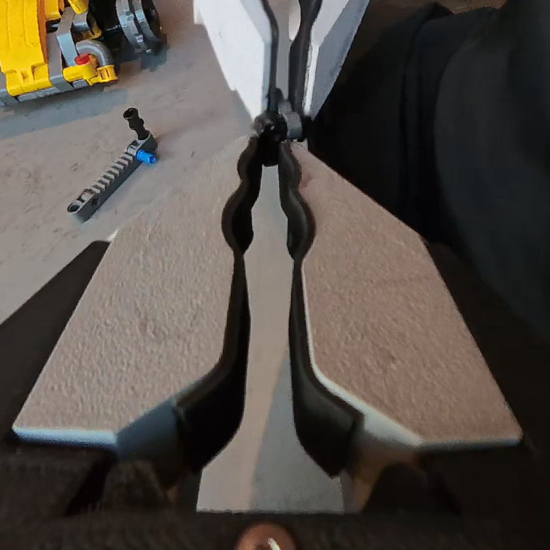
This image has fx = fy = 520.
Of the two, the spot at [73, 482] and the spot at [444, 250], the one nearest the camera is the spot at [73, 482].
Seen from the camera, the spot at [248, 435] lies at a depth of 0.179 metres.
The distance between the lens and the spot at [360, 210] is 0.103 metres.
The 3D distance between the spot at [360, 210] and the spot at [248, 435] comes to 0.102 metres.
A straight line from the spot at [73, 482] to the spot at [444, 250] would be 0.068 metres long.
